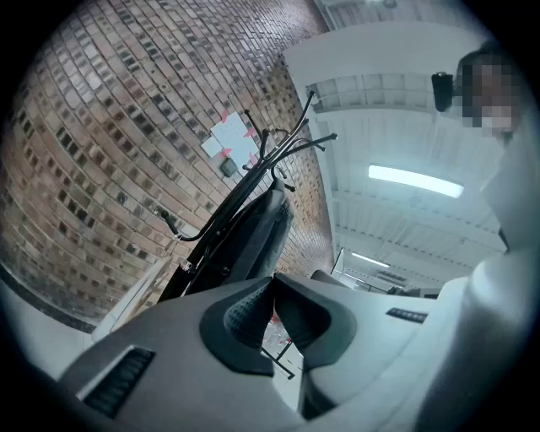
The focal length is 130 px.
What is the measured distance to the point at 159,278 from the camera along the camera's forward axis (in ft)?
1.737

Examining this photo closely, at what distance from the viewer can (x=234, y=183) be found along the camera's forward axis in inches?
30.38

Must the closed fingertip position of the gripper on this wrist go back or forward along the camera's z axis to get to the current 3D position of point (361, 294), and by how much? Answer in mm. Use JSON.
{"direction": "back", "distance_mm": 48}

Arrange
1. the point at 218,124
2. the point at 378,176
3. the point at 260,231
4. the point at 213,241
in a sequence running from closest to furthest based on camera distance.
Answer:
the point at 260,231
the point at 213,241
the point at 218,124
the point at 378,176

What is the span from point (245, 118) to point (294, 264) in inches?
72.30

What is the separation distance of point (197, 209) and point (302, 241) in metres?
1.507

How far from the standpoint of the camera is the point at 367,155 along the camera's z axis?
141.1 centimetres

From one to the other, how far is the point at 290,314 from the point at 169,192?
26.76 inches

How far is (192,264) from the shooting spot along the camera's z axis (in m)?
0.283

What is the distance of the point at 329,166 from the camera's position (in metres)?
1.930

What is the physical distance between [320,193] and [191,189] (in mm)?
1717

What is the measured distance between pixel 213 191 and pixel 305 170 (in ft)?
3.448

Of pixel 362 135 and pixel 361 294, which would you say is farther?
pixel 362 135

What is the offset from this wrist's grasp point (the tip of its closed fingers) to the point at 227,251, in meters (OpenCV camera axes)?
(-0.111, 0.035, 0.171)

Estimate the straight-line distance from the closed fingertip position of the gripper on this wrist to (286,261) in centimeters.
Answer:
158.5

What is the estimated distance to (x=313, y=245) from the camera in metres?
2.265

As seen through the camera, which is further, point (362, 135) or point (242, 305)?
point (362, 135)

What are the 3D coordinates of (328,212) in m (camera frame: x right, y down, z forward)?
(1.141, -0.036, 2.426)

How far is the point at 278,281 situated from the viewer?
93mm

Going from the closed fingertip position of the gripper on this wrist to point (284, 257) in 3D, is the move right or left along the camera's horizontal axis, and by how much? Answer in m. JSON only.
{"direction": "right", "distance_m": 0.153}

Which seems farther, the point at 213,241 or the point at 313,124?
the point at 313,124

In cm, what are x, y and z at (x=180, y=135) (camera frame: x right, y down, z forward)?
(-43.0, -37.0, 46.6)

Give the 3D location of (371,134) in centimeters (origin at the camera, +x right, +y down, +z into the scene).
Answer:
(120.9, -96.3, 115.6)

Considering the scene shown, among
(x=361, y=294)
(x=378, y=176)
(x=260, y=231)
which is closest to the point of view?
(x=361, y=294)

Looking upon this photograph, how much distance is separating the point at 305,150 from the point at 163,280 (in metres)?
1.635

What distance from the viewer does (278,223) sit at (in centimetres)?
28.5

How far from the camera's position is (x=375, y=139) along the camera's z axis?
1168mm
